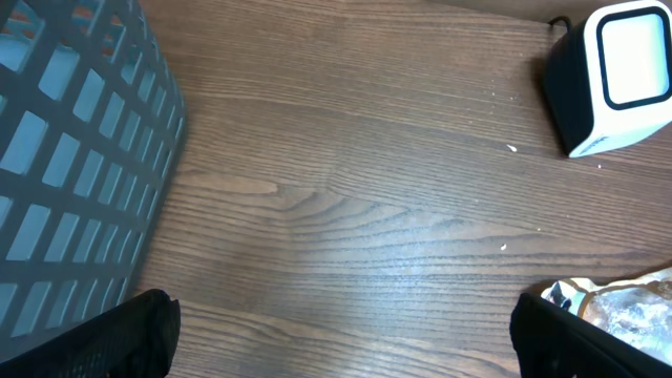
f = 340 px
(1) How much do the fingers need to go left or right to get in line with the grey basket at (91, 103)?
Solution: 12.9 cm left
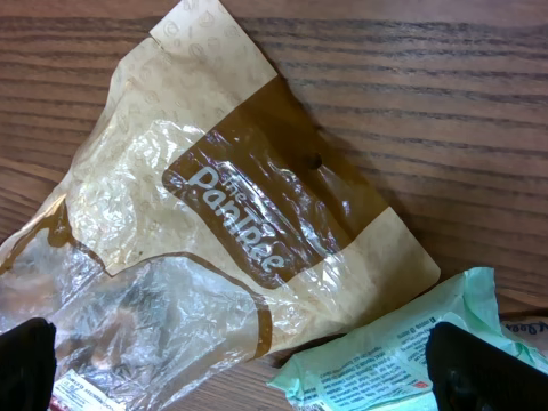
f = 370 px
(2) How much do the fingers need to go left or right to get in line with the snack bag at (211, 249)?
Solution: 1.7 cm left
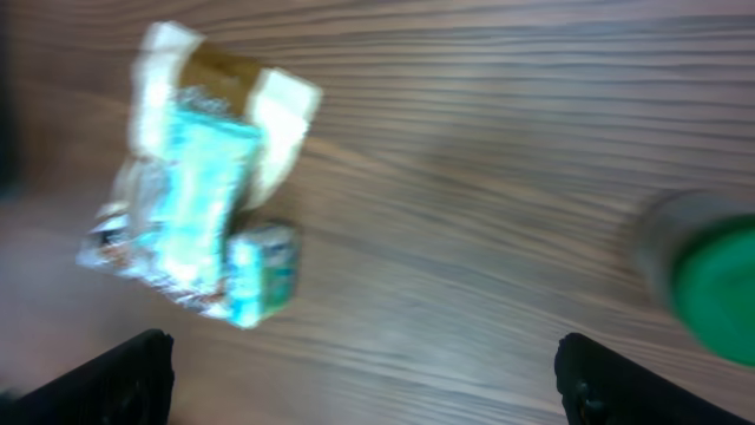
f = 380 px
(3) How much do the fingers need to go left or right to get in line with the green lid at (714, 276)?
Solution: 14.8 cm right
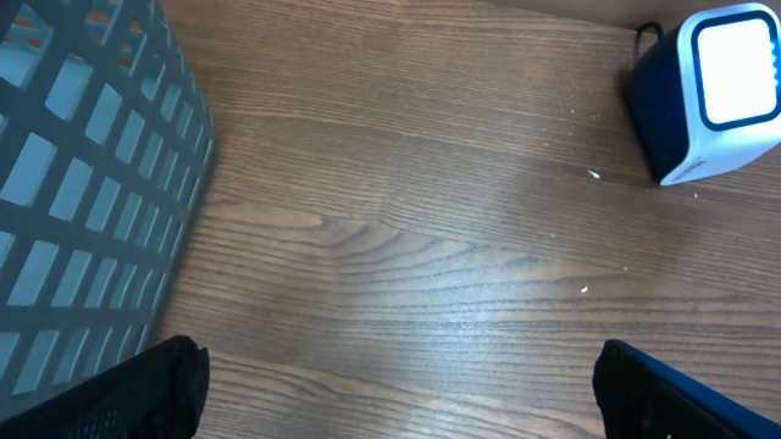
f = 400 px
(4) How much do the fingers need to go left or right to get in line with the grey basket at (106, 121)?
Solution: 13.0 cm left
